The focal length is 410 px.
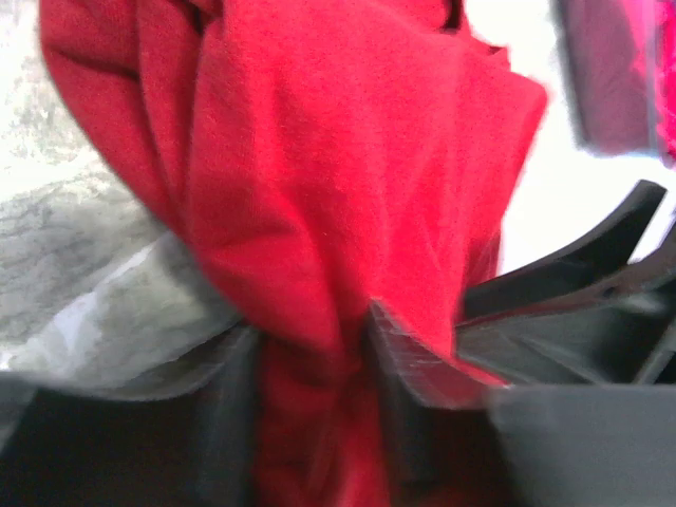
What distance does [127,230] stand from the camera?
116mm

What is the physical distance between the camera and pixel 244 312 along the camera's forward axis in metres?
0.120

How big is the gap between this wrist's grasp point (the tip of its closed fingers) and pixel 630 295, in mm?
120

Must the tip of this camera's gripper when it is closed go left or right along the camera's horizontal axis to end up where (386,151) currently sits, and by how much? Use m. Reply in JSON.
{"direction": "right", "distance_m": 0.022}

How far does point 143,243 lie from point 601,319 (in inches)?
6.95

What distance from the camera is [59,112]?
10.3 cm

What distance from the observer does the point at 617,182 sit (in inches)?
25.43

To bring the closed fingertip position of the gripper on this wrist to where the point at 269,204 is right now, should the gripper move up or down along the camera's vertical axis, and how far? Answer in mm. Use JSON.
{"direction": "up", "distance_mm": 31}

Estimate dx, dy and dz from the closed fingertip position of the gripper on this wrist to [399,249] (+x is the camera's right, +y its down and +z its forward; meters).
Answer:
(0.029, -0.020, 0.000)

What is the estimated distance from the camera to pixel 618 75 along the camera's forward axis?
399 mm

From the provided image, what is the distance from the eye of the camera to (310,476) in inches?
5.04

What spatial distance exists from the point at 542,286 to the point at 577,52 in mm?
317

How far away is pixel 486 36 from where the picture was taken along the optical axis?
0.948 ft

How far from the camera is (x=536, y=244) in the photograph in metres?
0.385

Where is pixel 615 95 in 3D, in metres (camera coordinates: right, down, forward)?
(0.283, -0.163, 0.415)

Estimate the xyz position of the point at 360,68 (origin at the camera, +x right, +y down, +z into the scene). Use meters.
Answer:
(0.007, -0.057, 0.124)

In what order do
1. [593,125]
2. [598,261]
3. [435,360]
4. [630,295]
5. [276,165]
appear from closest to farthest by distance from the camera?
[435,360], [276,165], [630,295], [598,261], [593,125]

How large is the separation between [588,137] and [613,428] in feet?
1.773

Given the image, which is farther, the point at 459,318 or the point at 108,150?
the point at 459,318

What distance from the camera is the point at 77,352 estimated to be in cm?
10.8

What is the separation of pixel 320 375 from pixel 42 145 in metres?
0.097

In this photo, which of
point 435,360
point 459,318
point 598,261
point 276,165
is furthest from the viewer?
point 459,318

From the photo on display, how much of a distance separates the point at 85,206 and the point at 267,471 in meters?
0.093

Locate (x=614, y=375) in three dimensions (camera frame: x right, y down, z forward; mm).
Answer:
(119, 51, 176)

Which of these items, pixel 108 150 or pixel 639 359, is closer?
pixel 108 150

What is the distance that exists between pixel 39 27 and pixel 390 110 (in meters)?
0.097

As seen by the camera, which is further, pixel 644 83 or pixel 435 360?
pixel 644 83
